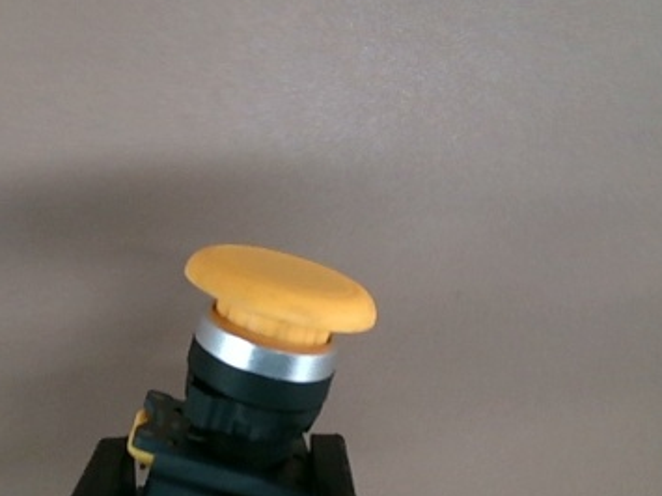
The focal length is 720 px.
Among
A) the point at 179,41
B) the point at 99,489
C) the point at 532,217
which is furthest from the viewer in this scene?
the point at 532,217

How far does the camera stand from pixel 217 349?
146mm

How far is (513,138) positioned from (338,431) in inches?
4.60

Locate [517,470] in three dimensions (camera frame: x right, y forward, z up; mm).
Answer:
(65, 266, -79)

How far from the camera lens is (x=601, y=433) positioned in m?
0.267

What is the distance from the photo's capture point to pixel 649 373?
266 mm

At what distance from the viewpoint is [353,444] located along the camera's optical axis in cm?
25.7

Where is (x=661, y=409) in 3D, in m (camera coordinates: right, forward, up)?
(0.116, 0.269, -0.057)

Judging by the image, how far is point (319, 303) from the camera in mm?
148

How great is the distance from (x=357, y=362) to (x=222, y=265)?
0.359ft

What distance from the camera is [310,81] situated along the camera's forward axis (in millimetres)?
236

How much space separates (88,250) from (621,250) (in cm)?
18.2

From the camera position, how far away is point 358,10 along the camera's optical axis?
0.770ft

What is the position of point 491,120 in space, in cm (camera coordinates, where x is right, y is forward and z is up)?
(5.3, 24.6, 4.3)

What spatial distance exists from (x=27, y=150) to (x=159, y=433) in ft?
0.405

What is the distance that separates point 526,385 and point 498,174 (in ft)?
0.245

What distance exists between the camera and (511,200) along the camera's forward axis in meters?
0.251

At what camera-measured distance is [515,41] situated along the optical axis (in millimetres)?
243

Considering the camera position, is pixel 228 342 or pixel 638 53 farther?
pixel 638 53

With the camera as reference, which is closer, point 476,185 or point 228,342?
point 228,342

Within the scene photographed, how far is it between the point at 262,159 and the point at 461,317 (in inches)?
3.45

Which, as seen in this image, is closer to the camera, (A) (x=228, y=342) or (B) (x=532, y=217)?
(A) (x=228, y=342)

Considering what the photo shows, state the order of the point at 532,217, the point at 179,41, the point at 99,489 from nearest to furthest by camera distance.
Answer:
the point at 99,489 < the point at 179,41 < the point at 532,217
